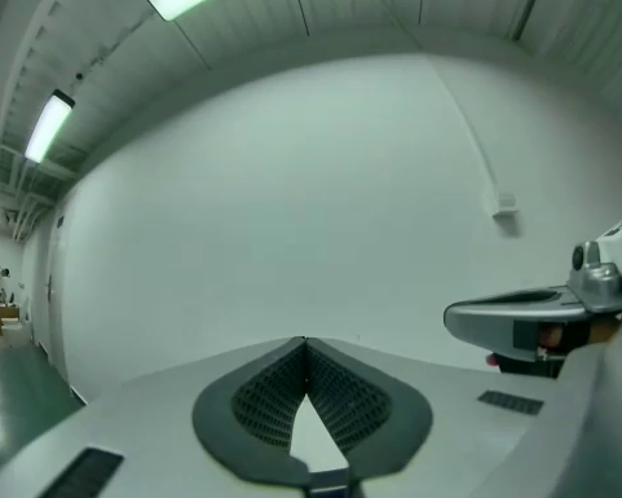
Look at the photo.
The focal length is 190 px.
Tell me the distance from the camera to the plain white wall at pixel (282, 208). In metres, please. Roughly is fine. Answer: 0.68
